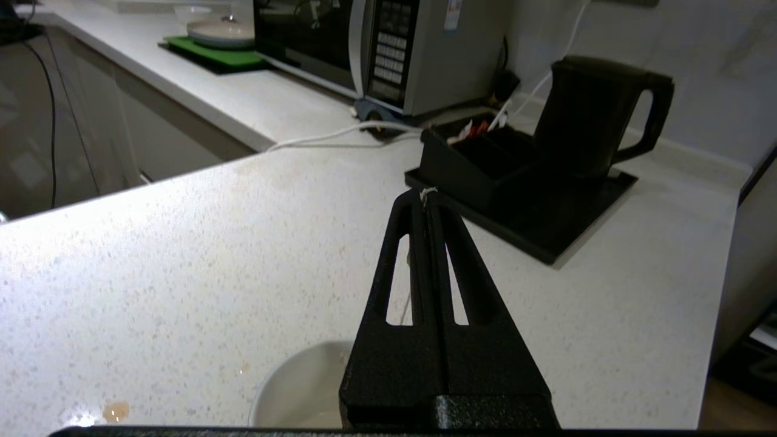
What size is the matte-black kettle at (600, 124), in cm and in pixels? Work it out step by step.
Real size: about 17.3 cm
Opposite edges: (586, 177), (617, 62)
Apparent size = sqrt((617 - 586)^2 + (177 - 62)^2) = 119 px
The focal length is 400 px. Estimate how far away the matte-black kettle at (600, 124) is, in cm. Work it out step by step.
Distance = focal length * real size / apparent size = 400 * 17.3 / 119 = 58.2 cm
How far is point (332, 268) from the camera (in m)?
0.418
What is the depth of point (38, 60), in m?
1.247
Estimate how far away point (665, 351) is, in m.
0.389
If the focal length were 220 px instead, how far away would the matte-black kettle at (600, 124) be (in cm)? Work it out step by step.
Distance = focal length * real size / apparent size = 220 * 17.3 / 119 = 32.0 cm
